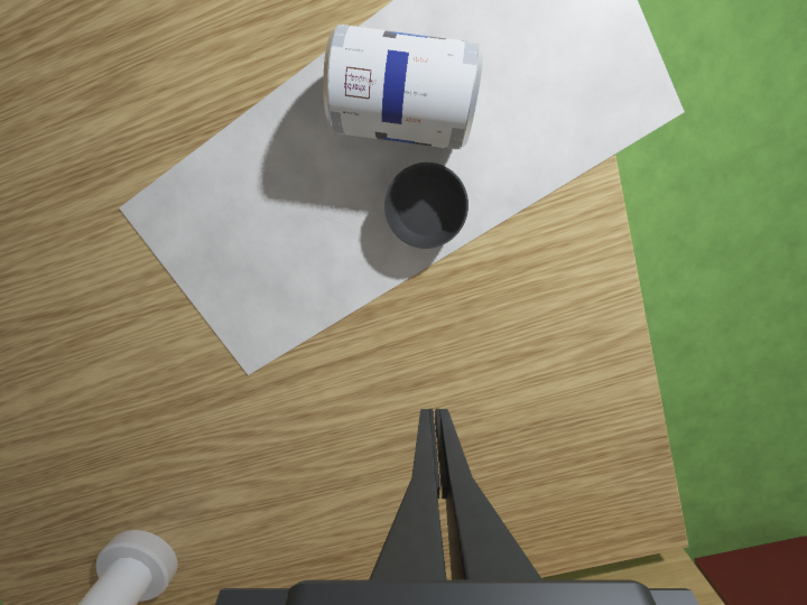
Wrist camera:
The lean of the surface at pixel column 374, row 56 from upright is 74 degrees.
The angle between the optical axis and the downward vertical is 15 degrees.
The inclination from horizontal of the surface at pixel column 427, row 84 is 4 degrees.
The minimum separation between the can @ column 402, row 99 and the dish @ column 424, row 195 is 13 mm.
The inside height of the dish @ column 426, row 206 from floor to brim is 24 mm.
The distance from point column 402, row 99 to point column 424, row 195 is 95 mm.
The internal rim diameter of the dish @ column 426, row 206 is 69 mm.
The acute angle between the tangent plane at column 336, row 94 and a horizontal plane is 26 degrees.
